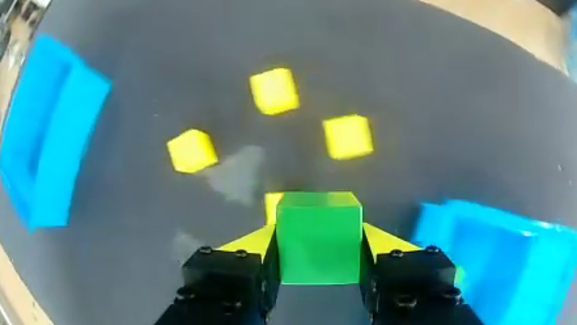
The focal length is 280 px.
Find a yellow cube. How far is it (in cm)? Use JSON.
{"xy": [348, 135], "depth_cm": 22.4}
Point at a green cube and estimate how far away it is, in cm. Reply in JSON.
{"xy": [318, 224], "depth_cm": 10.0}
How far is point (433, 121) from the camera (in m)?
0.256
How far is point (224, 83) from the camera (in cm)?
26.8
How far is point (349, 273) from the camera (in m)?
0.098
